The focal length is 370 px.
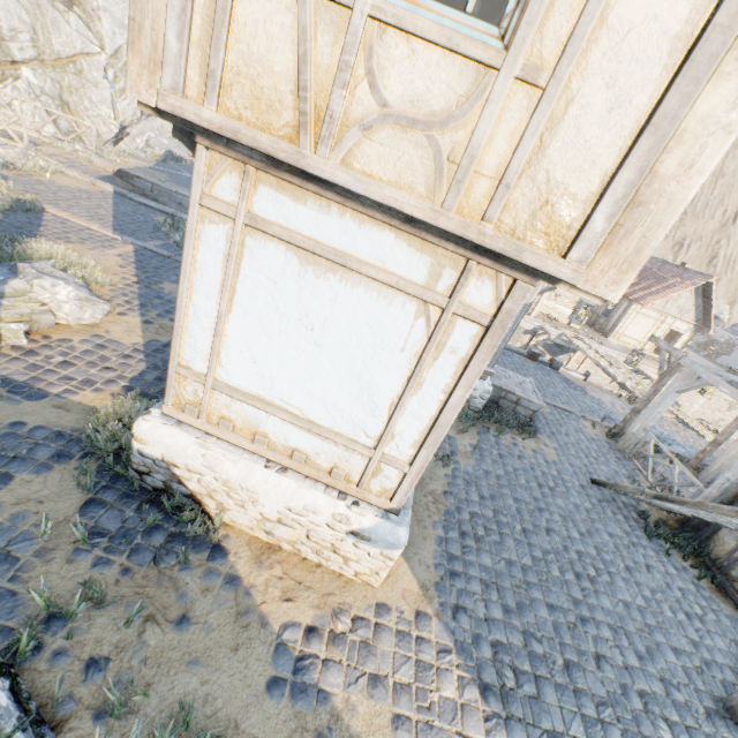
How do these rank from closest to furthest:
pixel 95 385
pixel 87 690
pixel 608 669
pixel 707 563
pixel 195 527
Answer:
pixel 87 690, pixel 195 527, pixel 608 669, pixel 95 385, pixel 707 563

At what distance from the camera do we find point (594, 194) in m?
2.52

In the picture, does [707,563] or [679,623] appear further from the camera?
[707,563]

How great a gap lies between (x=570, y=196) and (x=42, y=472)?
593 centimetres

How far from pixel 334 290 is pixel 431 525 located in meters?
4.11

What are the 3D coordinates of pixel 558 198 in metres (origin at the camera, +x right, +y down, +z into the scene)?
(1.32, -1.18, 2.56)

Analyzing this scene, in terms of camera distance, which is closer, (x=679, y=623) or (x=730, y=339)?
(x=679, y=623)

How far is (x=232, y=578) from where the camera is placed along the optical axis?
4.02 metres

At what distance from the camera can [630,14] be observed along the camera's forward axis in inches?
83.8

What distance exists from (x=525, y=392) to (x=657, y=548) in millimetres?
4108

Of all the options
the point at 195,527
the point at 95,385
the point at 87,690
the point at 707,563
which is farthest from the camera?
the point at 707,563

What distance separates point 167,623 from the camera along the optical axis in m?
3.48

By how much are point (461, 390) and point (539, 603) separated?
3.84 metres

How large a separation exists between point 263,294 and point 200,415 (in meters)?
1.71

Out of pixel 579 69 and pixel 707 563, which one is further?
pixel 707 563

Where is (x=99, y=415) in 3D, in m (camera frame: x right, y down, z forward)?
(-3.64, 0.63, 4.99)

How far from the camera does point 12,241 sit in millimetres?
7738

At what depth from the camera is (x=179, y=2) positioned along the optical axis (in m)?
2.48

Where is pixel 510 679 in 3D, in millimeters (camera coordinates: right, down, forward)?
(1594, 3507, 4164)

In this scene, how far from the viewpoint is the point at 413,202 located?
8.86 ft

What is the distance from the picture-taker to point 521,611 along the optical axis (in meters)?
4.96

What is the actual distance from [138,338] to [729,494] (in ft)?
39.3

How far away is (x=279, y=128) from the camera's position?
2713 millimetres
